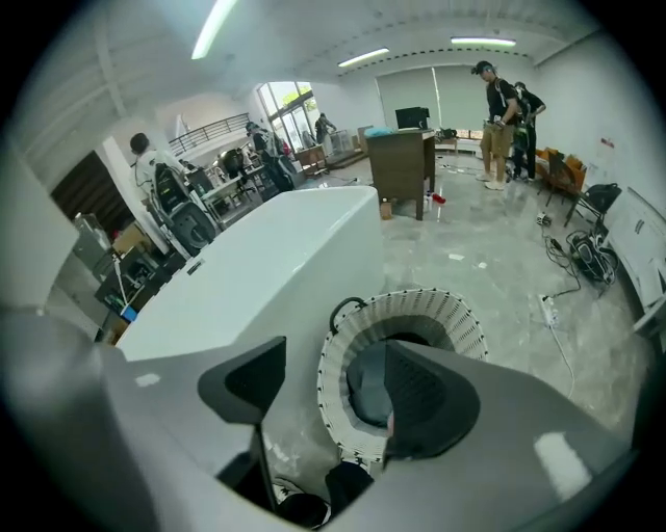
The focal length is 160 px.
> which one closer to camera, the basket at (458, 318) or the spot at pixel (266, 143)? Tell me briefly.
The basket at (458, 318), I think.
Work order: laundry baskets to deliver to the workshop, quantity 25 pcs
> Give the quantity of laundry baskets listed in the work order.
25 pcs
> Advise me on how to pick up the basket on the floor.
Grip it by its dark handle or its rim and lift gently, keeping it upright so that nothing inside falls out.
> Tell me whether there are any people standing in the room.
Yes, several people are standing in the room.
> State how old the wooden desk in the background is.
The photo can't show how old the desk is.
